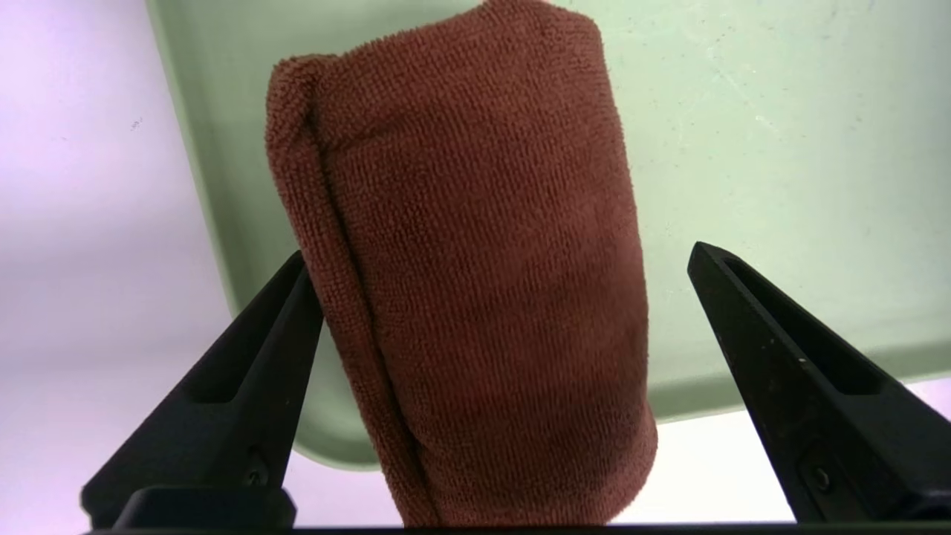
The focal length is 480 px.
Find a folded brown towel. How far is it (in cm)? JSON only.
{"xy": [484, 283], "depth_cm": 9.4}
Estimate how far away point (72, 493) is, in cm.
16.9
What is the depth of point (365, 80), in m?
0.086
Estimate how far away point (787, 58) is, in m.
0.149
